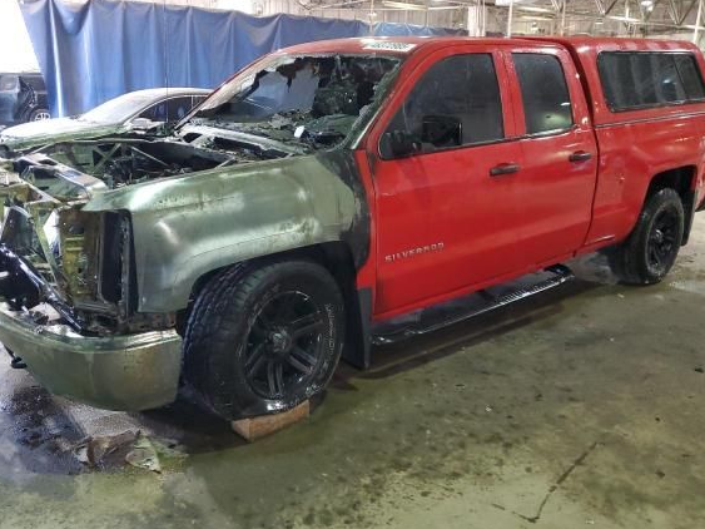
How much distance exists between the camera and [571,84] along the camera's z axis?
4.27 meters

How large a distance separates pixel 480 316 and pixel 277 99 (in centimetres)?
207

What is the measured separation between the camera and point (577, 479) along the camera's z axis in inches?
117

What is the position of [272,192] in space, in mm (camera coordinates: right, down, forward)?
(-352, -316, 2918)

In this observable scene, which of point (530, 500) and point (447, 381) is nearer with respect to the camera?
point (530, 500)

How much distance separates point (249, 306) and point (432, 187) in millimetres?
1151

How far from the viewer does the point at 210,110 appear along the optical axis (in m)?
4.34

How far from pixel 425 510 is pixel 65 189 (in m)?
2.21

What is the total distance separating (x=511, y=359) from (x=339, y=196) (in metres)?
1.72

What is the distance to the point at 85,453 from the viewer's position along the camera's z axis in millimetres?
3030

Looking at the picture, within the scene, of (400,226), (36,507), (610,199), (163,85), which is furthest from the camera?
(163,85)

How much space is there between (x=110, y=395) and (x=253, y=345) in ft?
2.26

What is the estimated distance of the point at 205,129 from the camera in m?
4.01

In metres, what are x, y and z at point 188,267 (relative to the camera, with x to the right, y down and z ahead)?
(-0.66, 0.01, 2.69)

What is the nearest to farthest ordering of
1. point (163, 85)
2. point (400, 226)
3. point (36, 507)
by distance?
point (36, 507) < point (400, 226) < point (163, 85)

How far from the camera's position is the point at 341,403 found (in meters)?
3.56

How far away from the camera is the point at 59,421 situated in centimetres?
333

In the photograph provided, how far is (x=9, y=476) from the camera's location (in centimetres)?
287

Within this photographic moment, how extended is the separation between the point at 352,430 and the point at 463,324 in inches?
63.6

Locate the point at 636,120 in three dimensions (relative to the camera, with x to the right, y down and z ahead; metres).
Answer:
(1.98, -1.00, 4.69)

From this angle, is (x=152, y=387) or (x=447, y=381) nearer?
(x=152, y=387)

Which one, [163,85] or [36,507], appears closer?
[36,507]

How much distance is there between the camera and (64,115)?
1070 cm
